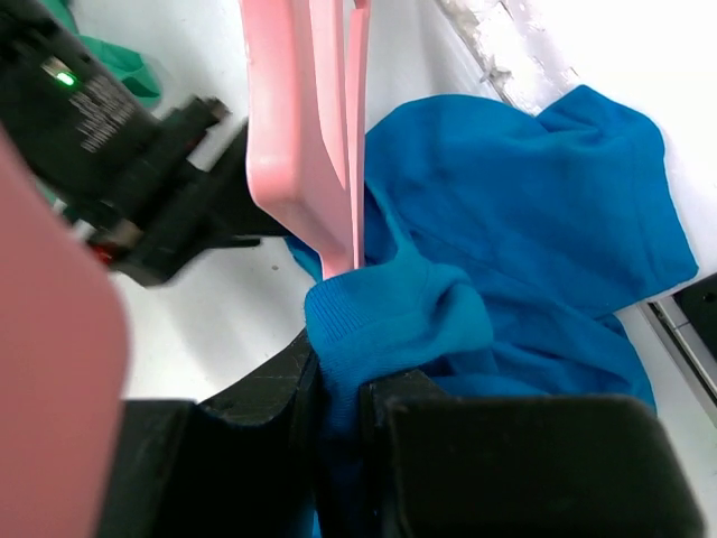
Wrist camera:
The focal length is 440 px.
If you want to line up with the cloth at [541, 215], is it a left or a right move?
right
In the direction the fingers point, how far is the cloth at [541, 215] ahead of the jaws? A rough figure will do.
4 in
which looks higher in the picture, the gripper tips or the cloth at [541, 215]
the cloth at [541, 215]
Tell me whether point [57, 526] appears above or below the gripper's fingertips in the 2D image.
below
